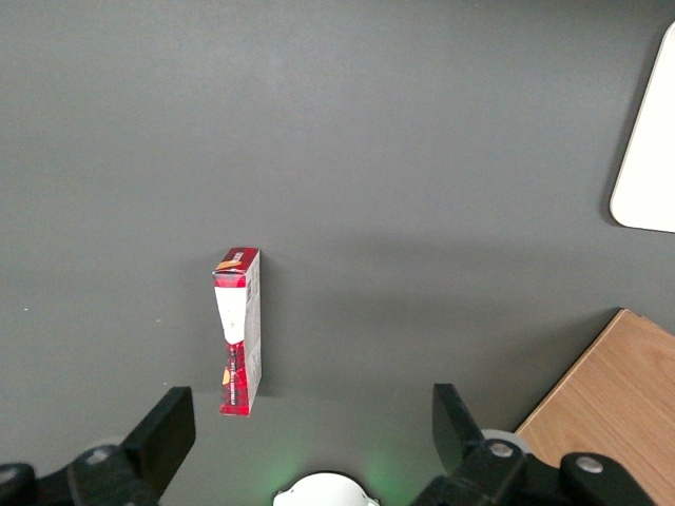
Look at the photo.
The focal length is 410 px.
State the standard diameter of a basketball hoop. A standard basketball hoop is 18 inches, or about 46 cm, in diameter.
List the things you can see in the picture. Red and white box, wooden board, white flat object, white rounded object, black gripper fingers, grey surface.
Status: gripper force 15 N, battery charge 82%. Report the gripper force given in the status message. The gripper force is 15 N.
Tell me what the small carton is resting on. The small carton is resting on a plain grey surface.
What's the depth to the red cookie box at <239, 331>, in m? Approx. 0.517 m
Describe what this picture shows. A red and white box sits on a grey surface, with a wooden board and a white flat object at the right and black gripper fingers along the bottom edge.
